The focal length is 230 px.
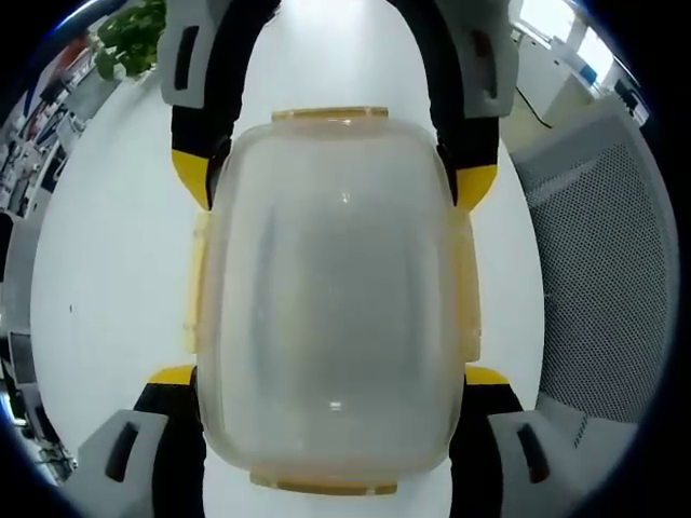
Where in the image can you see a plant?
(135, 32)

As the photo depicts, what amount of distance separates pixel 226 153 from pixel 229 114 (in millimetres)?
21

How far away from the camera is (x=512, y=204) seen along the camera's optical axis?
0.552ft

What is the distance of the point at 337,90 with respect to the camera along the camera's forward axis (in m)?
0.217

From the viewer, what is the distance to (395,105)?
0.205 m

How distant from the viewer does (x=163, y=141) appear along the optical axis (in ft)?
0.729

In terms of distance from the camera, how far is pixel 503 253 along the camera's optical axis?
0.157 m

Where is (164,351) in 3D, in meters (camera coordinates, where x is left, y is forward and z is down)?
(0.159, 0.151, 0.082)

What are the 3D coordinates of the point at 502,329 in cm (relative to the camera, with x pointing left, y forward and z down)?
(-12.9, 14.2, 5.4)

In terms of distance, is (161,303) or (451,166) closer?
(451,166)

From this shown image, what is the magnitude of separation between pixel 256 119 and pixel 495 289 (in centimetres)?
29.0

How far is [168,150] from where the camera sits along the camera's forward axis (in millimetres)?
214

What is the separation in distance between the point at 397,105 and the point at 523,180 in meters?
0.166

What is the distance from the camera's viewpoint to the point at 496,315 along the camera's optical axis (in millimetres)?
145

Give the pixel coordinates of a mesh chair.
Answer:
(606, 281)

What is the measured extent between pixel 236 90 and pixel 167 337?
198mm

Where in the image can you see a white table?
(108, 270)

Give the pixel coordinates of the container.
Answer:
[333,302]

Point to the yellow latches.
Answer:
(192, 283)

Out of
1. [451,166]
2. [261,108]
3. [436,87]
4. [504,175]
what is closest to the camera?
[436,87]

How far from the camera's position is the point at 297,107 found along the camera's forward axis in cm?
21.1

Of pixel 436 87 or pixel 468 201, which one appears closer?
pixel 436 87
